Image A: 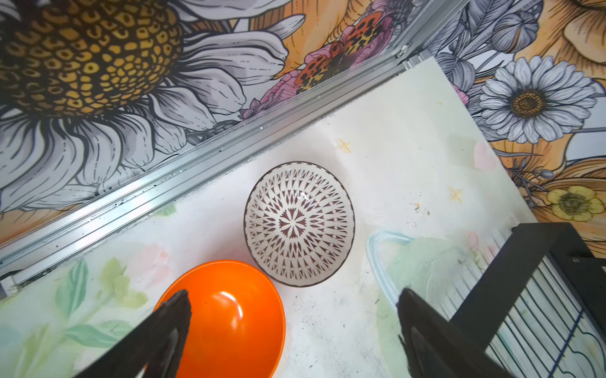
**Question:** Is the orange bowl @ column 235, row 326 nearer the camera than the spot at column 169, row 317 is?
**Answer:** no

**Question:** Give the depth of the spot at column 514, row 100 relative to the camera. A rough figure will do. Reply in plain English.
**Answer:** Its depth is about 0.34 m.

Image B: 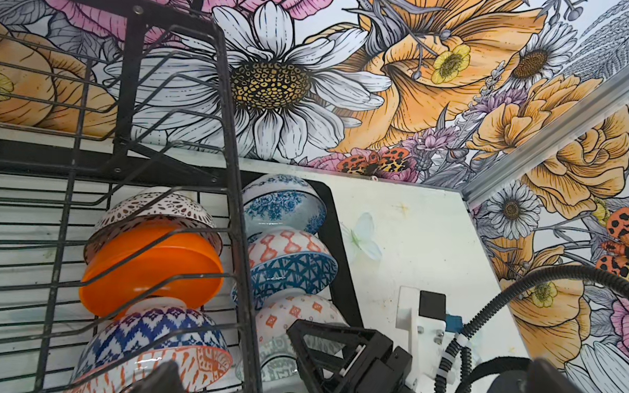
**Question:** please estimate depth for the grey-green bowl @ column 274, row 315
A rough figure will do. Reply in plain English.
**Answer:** Depth: 0.36 m.

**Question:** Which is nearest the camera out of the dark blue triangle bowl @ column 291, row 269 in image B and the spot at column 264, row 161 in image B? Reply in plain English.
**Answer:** The dark blue triangle bowl @ column 291, row 269 in image B sits closer.

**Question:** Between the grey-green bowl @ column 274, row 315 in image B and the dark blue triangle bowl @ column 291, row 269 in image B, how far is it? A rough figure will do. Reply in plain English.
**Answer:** approx 0.04 m

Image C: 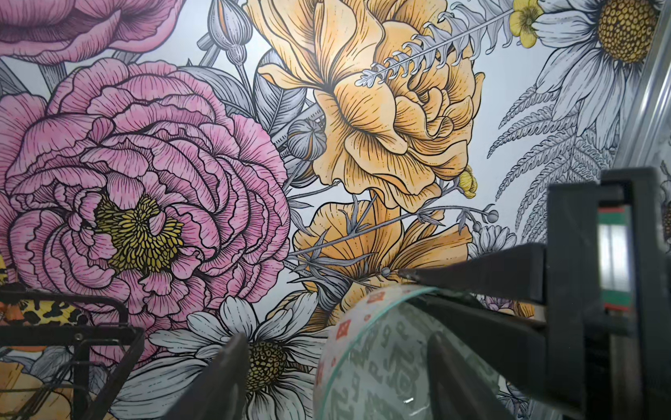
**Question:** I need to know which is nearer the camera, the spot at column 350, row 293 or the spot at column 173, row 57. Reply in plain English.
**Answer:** Pretty sure it's the spot at column 173, row 57.

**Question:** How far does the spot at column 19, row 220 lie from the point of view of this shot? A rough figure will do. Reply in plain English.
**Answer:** Roughly 0.31 m from the viewpoint.

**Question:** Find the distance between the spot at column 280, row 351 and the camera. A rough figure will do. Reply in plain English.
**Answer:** Approximately 0.41 m.

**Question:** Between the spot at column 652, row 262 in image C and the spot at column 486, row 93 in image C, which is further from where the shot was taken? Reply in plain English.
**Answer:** The spot at column 486, row 93 in image C is the more distant one.

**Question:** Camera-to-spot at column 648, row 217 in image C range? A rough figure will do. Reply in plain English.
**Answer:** It's 0.08 m away.

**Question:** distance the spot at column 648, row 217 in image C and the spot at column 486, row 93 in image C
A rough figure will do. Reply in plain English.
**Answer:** About 0.37 m apart.

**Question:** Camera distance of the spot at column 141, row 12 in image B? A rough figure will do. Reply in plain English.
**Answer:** It's about 0.25 m away.

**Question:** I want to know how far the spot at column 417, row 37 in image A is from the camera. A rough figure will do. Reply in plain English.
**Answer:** It's 0.38 m away.

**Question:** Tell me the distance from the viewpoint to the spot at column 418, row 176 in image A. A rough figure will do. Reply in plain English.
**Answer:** Approximately 0.33 m.

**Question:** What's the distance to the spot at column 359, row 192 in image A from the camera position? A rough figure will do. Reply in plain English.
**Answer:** Maybe 0.30 m.

